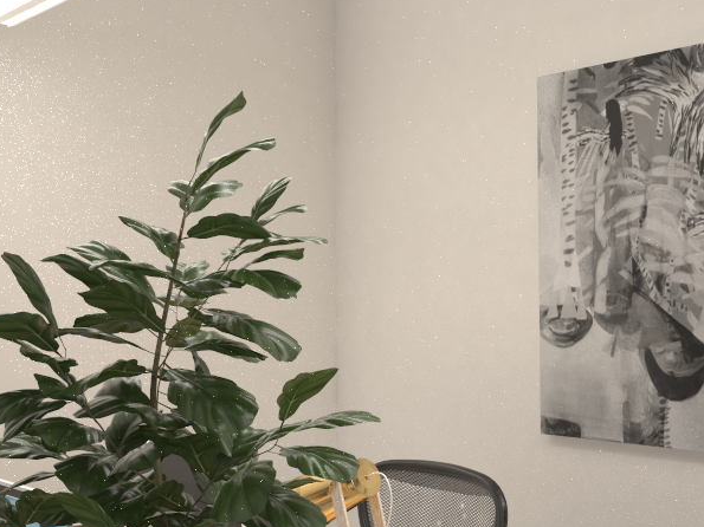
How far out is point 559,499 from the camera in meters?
3.45

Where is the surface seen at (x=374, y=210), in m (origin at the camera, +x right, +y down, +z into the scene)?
(0.09, -0.21, 4.15)

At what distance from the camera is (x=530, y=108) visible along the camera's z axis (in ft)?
11.7

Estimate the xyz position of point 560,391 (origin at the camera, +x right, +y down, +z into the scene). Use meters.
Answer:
(0.67, 0.42, 3.40)

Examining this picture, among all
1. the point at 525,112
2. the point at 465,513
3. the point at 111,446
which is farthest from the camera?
the point at 525,112

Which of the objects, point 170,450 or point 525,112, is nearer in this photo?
point 170,450

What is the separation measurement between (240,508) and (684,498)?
2409 millimetres

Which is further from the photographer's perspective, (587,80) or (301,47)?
(301,47)

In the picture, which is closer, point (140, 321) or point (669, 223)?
point (140, 321)

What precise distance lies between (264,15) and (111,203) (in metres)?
1.02

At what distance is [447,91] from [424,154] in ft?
0.82

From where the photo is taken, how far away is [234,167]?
13.1ft

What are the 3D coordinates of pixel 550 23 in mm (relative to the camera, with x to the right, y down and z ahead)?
(665, -806, 3524)

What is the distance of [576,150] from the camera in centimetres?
338

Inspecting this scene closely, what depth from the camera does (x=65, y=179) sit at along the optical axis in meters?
3.52

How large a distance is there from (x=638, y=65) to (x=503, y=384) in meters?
1.16

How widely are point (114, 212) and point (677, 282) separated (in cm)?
188

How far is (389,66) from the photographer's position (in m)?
4.10

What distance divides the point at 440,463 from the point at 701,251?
3.21 ft

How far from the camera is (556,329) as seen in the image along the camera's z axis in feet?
11.2

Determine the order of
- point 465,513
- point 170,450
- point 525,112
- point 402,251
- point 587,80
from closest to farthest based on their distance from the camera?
point 170,450 < point 465,513 < point 587,80 < point 525,112 < point 402,251

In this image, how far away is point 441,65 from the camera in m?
3.89

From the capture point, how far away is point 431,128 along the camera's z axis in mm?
3927
